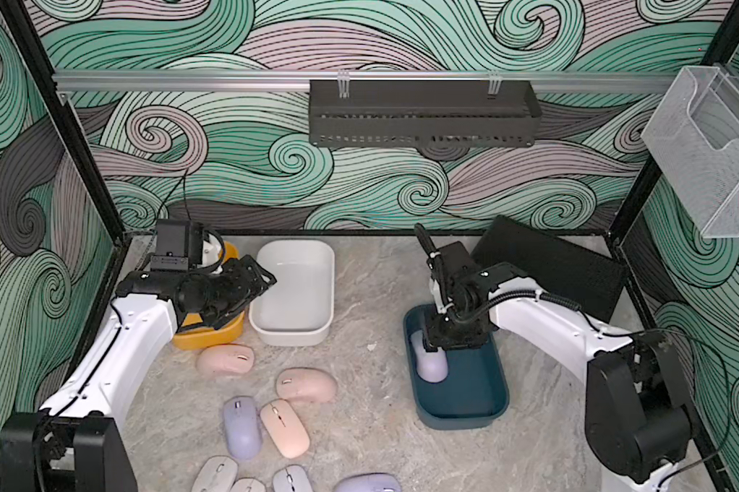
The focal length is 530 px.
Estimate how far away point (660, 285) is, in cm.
112.3
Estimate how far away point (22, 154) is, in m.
0.923
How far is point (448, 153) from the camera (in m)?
1.134
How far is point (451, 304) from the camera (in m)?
0.742
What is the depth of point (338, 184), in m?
1.178
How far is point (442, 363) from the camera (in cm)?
98.8
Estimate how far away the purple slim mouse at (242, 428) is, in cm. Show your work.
Opposite edges: (242, 396), (242, 459)
True span ≈ 10.5 cm
Span in pixels = 459 − 396 = 63 px
Distance = focal length × true span / span in pixels = 530 × 10.5 / 63 = 88.3 cm
